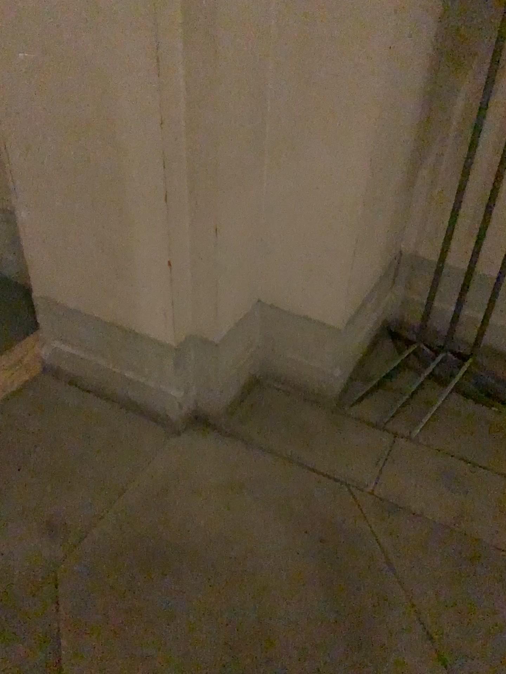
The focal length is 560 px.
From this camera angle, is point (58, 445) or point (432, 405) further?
point (432, 405)

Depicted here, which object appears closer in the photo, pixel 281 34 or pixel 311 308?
pixel 281 34

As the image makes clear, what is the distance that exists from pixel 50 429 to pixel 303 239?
1.02 m

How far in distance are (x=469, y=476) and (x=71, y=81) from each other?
1.56m

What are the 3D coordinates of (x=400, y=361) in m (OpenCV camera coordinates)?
(0.56, 0.12, 2.12)

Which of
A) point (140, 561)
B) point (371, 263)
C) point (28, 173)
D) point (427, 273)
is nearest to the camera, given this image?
point (140, 561)

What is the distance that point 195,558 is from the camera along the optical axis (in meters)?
1.49

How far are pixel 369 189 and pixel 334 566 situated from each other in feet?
3.36

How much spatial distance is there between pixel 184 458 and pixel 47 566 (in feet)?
1.61

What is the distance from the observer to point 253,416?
1.91 metres

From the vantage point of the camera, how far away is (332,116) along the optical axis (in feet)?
4.65

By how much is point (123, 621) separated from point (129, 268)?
89 cm

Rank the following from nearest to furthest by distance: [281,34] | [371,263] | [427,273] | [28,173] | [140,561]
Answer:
[281,34]
[140,561]
[28,173]
[371,263]
[427,273]

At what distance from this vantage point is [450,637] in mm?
1348

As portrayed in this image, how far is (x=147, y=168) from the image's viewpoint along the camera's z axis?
1.36 m

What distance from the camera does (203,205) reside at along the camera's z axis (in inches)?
57.2

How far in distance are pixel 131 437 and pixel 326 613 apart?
2.65ft

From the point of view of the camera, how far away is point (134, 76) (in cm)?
124

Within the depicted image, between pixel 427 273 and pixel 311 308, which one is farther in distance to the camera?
pixel 427 273

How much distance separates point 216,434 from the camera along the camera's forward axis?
185 cm

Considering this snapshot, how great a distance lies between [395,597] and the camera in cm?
142

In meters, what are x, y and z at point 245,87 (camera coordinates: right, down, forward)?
(-0.02, -0.60, 1.39)

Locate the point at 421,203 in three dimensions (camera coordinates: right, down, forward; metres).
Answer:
(0.60, -0.45, 2.00)
